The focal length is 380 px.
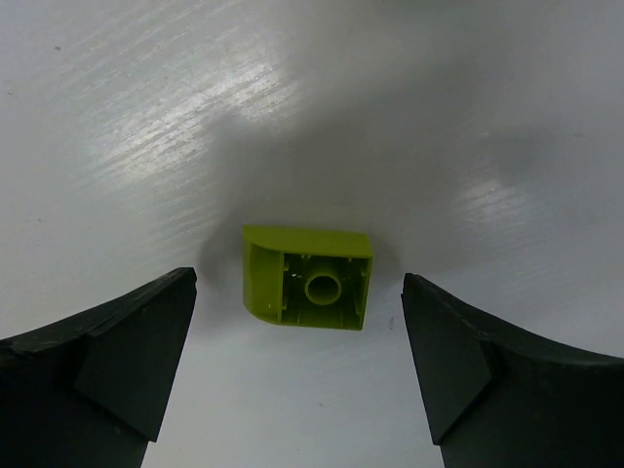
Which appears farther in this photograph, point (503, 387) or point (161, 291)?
point (161, 291)

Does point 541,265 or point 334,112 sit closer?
point 334,112

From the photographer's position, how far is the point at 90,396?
0.081m

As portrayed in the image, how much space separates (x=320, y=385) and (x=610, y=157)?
0.494 ft

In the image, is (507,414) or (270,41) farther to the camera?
(270,41)

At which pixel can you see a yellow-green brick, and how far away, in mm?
[307, 278], 134 mm

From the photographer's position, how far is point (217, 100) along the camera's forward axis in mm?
132

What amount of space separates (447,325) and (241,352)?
10.6 cm

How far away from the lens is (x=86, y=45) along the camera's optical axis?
125mm

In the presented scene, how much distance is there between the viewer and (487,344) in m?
0.079

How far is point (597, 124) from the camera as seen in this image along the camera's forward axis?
0.431 ft

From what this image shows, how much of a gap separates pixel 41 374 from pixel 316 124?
105 millimetres

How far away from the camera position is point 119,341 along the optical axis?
0.304ft

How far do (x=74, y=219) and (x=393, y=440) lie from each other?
18.2 cm

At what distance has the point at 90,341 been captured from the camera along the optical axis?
8.0 centimetres

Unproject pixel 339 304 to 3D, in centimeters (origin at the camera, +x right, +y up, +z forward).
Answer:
(1.0, -2.5, 14.3)

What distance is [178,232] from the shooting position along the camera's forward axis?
5.98 inches

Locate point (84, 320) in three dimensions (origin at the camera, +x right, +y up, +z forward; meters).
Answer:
(-0.055, -0.020, 0.092)
